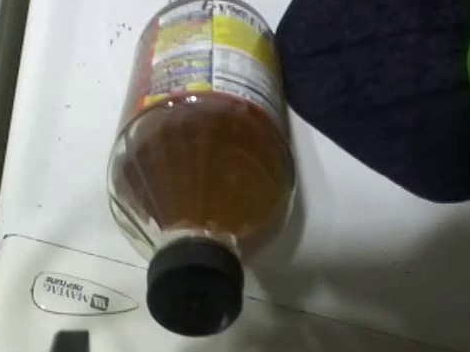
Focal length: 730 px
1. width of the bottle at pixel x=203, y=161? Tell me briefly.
Around 69mm across.
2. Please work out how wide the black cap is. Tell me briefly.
Looks like 29mm.
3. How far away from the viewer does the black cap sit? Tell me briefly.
Depth: 222mm.
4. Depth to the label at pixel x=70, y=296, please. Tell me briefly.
It's about 445mm away.
